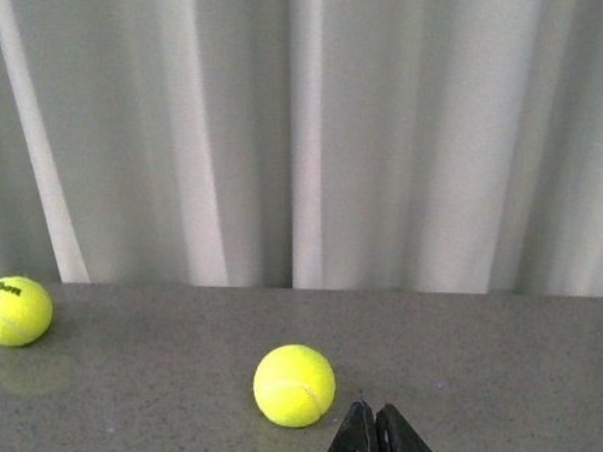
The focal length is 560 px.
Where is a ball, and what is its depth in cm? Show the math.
Position in the image: (294, 384)
Edges: (265, 357), (322, 414)
Size in the image = √((322 - 265)² + (414 - 357)²) = 81 px
Physical size ≈ 6.6 cm
Depth = focal length × physical size / size in the image = 560 × 6.6 / 81 = 45.6 cm
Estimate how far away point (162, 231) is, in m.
0.674
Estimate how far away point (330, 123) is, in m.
0.552
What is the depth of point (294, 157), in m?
0.590
